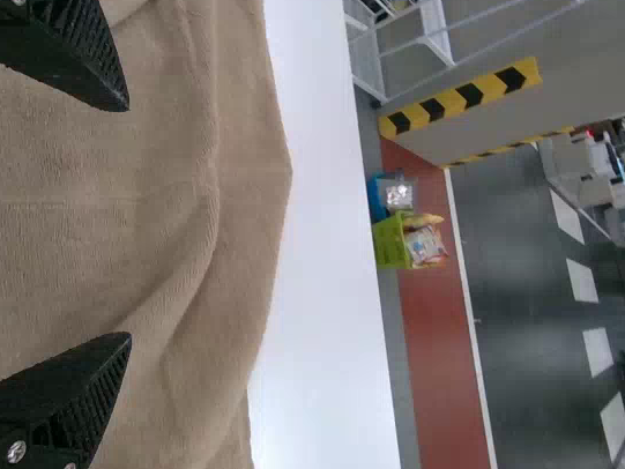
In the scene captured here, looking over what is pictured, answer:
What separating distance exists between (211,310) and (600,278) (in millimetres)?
8963

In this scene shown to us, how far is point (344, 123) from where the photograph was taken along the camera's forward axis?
529mm

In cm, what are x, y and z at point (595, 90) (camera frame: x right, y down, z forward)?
(134.4, -68.6, 213.7)

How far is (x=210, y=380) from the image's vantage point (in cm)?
28.4

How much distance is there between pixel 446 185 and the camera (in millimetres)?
3060

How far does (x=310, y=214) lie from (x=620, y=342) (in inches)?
376.93

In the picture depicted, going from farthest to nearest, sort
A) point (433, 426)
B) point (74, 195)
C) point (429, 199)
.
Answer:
point (429, 199)
point (433, 426)
point (74, 195)

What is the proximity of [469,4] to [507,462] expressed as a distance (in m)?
2.70

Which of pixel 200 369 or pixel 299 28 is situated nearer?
pixel 200 369

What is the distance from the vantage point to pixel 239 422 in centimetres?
31.7

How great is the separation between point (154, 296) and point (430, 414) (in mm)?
2227

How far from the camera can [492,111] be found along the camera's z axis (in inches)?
88.97

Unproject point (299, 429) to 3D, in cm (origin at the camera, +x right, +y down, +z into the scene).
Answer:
(-1.0, 15.6, 36.9)

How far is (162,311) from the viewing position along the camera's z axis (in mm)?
284

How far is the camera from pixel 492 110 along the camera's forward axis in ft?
7.37

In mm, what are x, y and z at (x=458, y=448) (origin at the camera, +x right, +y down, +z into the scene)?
(756, 1118, 2395)

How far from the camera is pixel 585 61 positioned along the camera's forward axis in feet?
6.17

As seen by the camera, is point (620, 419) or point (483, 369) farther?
point (620, 419)

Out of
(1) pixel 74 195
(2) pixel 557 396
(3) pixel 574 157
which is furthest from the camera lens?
(3) pixel 574 157

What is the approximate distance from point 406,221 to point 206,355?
5.861ft

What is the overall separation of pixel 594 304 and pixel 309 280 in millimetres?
7687

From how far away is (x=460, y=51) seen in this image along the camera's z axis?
2170 mm

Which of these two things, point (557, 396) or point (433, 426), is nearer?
point (433, 426)
